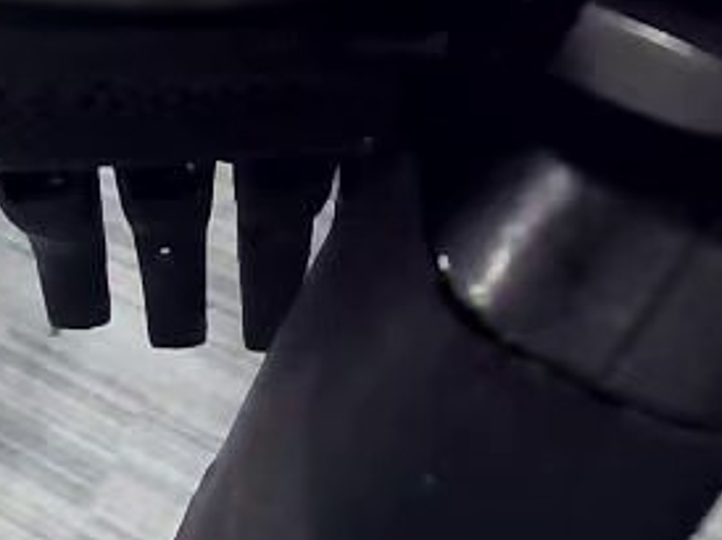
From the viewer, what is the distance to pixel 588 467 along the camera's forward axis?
0.065m

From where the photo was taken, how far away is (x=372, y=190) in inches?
2.65

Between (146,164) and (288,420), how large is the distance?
0.029 meters

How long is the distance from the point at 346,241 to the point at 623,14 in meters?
0.026

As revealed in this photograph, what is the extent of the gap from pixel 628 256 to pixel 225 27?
0.033 m

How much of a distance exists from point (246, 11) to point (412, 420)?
0.035 meters

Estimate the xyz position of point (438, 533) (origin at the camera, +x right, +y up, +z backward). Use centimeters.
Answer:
(0.7, -2.4, -7.1)

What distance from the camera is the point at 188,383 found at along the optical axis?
0.631 meters

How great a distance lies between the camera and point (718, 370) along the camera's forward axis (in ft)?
0.194

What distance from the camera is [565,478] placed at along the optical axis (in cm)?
6.6

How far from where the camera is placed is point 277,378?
79 mm

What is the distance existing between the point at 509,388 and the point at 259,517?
3.1cm

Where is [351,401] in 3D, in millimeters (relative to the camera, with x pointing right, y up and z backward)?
(-1, -12, -69)

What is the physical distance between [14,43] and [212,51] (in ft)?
0.047

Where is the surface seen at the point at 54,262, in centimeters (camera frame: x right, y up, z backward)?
(-5.6, 0.2, -13.9)

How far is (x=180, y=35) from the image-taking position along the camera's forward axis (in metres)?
0.059

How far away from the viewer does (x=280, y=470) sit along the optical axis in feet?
0.252

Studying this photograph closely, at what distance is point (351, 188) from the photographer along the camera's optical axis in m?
0.070
